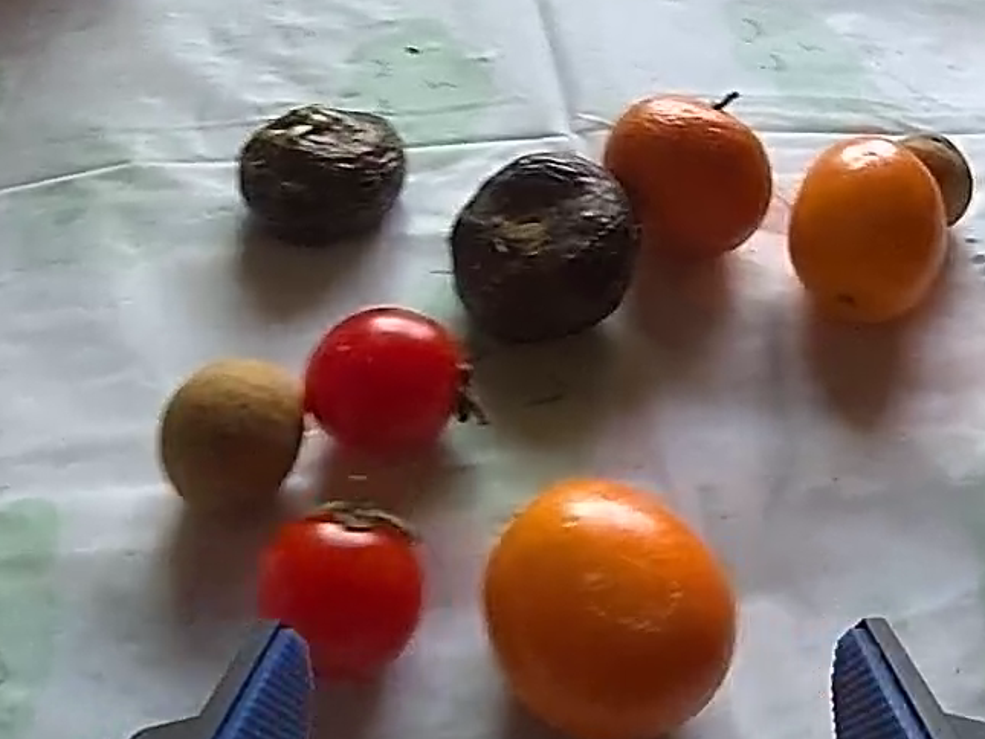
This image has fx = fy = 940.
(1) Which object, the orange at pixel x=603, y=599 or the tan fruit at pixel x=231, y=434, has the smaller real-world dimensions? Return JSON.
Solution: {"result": "tan fruit"}
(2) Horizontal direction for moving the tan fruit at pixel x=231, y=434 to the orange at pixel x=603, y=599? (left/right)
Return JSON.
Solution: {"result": "right"}
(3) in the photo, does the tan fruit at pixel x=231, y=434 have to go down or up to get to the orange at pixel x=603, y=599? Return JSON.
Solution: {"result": "down"}
